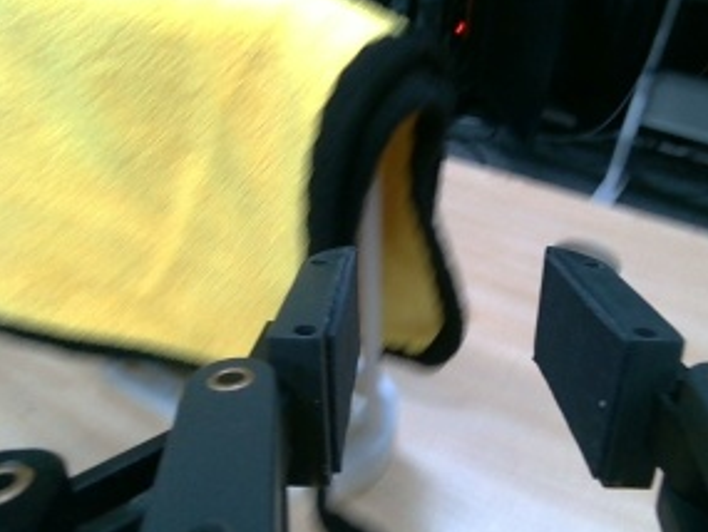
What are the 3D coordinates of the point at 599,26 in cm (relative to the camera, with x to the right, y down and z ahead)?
(78.5, -76.7, 165.9)

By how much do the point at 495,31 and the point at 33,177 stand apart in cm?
180.5

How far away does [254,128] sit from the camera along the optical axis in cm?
16.1

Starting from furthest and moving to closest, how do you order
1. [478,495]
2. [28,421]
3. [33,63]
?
[28,421] → [478,495] → [33,63]

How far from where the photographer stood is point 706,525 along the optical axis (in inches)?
2.40

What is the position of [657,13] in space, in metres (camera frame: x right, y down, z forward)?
(0.912, -0.761, 1.547)

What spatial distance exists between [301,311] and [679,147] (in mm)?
2088

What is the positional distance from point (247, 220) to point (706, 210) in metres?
1.74

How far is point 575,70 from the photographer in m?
1.78

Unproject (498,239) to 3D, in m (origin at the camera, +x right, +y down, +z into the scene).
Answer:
(0.105, -0.019, 0.384)

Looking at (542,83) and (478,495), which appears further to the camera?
(542,83)

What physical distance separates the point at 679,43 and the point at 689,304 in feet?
4.53

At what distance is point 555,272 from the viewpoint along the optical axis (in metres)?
0.09

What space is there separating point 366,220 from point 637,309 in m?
0.09

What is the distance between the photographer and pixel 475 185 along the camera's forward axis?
1.453 feet

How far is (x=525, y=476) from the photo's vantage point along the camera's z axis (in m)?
0.24

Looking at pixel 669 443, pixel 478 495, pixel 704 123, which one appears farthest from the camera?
pixel 704 123

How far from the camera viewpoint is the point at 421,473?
0.809 ft

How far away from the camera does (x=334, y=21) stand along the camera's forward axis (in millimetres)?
147

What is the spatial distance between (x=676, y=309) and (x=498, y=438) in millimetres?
159

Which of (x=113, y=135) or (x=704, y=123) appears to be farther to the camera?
(x=704, y=123)

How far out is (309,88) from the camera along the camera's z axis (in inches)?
5.84

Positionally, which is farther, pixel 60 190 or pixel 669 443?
pixel 60 190
